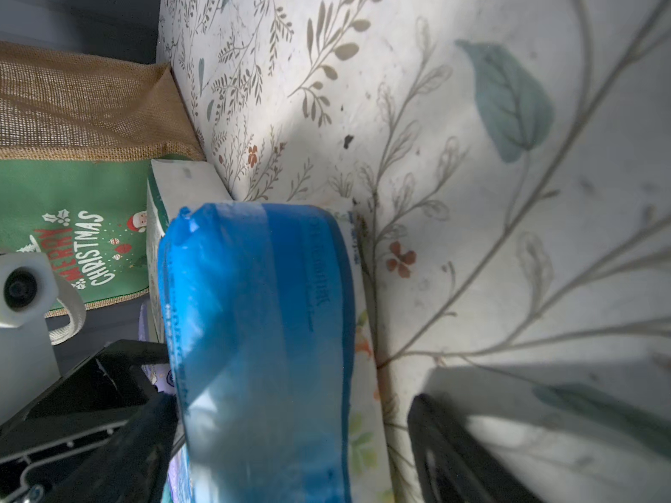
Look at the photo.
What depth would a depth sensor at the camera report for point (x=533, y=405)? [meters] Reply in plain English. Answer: Point (x=533, y=405) sits about 0.081 m away.
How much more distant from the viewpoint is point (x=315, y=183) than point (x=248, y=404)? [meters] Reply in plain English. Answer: by 0.060 m
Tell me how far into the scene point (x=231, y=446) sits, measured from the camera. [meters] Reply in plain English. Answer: Maybe 0.076 m.
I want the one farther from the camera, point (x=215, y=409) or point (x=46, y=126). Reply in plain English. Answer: I think point (x=46, y=126).
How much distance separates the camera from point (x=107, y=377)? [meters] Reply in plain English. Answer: Looks like 0.160 m.
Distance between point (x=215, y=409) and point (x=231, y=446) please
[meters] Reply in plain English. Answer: About 0.010 m apart.
